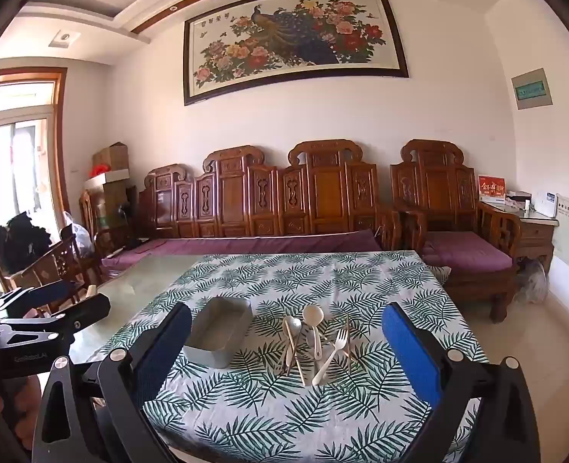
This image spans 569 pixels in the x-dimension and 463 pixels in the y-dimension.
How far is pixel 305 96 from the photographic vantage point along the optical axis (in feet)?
4.927

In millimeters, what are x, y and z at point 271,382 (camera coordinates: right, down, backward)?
(-26, 288, -382)

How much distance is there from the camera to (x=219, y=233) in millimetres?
1778

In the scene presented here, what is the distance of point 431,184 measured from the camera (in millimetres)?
1381

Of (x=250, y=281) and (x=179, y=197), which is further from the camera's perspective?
(x=179, y=197)

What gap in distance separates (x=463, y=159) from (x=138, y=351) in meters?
1.930

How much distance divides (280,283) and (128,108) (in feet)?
7.956

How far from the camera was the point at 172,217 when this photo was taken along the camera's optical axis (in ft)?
6.176

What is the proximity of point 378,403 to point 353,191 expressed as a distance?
1.386 m

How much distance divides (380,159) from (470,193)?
746 millimetres

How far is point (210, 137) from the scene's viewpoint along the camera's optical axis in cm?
173.5

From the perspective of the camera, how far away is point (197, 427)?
0.274 m

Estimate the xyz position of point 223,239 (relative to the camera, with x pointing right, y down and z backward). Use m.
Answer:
(-0.439, 0.056, -1.664)

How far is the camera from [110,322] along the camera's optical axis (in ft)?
1.854

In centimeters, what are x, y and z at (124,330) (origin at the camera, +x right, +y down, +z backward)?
(-48.0, 28.9, -53.5)

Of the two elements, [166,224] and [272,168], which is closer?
[272,168]

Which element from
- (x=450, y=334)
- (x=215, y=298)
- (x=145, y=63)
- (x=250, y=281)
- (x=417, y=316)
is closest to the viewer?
(x=450, y=334)

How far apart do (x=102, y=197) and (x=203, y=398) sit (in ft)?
6.851

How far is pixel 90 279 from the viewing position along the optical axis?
58.50 inches

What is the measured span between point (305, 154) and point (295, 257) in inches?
35.84

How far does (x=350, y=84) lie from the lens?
55.17 inches

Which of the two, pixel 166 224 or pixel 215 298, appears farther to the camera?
pixel 166 224

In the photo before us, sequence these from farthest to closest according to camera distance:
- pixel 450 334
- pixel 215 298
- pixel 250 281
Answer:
pixel 250 281 → pixel 215 298 → pixel 450 334
